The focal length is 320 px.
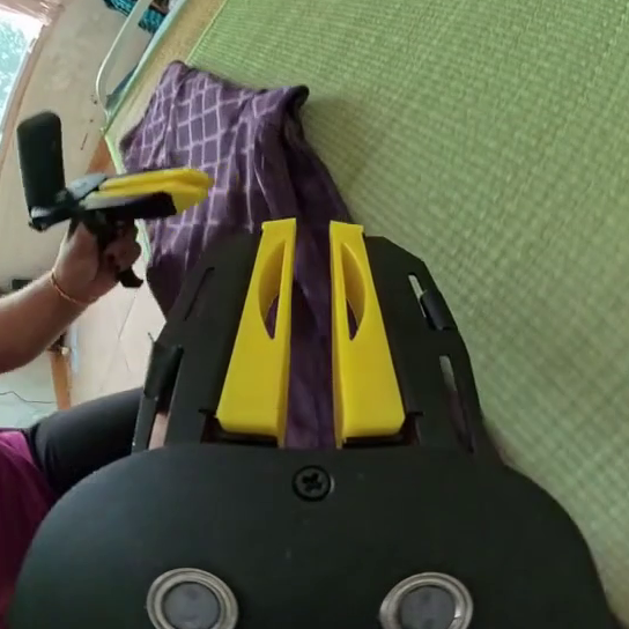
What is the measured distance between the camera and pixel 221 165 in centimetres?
48.6

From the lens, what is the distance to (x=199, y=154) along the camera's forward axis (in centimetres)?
54.1

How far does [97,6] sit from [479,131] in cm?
496.1

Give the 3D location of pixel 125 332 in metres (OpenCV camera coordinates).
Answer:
(-1.755, 0.240, 2.770)

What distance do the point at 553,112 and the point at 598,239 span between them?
142 millimetres

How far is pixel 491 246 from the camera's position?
0.290m

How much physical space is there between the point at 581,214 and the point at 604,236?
0.102 ft

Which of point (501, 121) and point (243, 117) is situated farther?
point (243, 117)

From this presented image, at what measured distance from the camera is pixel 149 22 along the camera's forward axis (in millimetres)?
2311

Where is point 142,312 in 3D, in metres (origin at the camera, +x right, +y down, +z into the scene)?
(-1.439, 0.039, 2.532)

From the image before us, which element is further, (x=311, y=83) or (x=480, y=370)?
(x=311, y=83)

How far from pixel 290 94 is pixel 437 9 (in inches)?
10.08

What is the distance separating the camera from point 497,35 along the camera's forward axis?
0.254 metres

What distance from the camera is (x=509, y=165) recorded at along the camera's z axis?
0.894 ft

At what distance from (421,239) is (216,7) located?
1.013 metres

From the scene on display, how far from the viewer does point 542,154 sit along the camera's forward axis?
0.819ft

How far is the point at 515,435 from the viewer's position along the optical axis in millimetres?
277

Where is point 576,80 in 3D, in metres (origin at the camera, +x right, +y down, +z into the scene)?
(0.288, -0.228, 0.212)

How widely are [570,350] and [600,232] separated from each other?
112mm

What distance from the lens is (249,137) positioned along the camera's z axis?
0.438 metres

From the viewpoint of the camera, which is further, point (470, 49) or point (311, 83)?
point (311, 83)
